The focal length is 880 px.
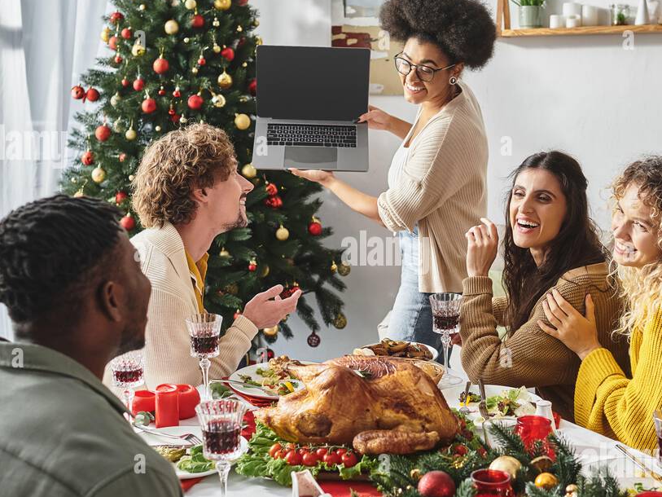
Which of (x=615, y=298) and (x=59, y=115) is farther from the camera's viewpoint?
(x=59, y=115)

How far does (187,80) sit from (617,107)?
6.61 feet

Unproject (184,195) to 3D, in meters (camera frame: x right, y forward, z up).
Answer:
(-0.40, 2.46, 0.14)

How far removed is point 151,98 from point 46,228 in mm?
2589

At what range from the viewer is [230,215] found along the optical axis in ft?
8.38

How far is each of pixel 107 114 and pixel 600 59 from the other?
228 cm

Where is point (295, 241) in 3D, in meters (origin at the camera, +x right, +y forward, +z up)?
(-0.15, 3.94, 0.03)

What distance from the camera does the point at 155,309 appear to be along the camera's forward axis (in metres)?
2.22

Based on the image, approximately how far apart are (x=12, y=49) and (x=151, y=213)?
1763 mm

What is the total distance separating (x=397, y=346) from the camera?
7.62ft

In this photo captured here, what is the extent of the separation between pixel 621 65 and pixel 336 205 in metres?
1.60

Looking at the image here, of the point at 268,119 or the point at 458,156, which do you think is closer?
the point at 458,156

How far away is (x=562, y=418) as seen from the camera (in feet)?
6.85

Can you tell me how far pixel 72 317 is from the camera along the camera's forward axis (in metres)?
1.15

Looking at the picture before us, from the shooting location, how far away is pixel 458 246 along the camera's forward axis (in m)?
3.14

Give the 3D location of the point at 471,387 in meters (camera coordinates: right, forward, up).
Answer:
(0.36, 2.22, -0.35)

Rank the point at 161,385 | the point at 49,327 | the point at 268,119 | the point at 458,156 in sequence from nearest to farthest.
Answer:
1. the point at 49,327
2. the point at 161,385
3. the point at 458,156
4. the point at 268,119

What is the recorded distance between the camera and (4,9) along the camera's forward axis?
3783 mm

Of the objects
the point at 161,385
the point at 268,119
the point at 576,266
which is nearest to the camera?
the point at 161,385

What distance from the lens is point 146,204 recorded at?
2.45m

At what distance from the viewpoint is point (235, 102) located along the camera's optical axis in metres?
3.82

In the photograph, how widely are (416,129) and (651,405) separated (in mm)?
1739

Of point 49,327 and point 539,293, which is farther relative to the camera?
point 539,293
